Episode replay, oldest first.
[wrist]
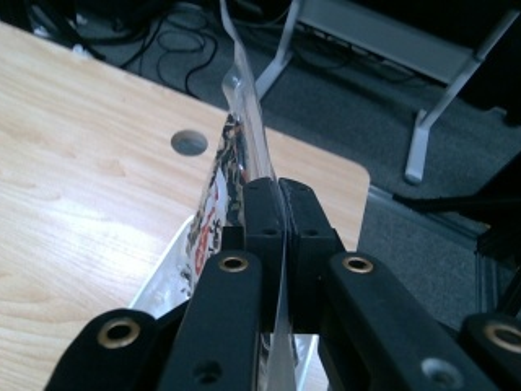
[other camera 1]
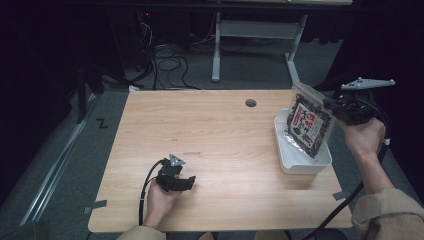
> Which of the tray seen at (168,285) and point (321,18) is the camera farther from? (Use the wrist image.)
That's point (321,18).
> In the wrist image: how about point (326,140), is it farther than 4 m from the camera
no
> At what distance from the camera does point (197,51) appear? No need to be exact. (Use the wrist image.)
Depth: 1.6 m.
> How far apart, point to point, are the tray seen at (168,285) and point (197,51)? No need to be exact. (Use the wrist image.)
Around 1.5 m.
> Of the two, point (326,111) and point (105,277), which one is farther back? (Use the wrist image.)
Farther: point (326,111)
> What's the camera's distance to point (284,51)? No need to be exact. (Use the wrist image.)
Its depth is about 1.6 m.
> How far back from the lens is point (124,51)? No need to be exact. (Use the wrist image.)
Depth: 1.5 m.
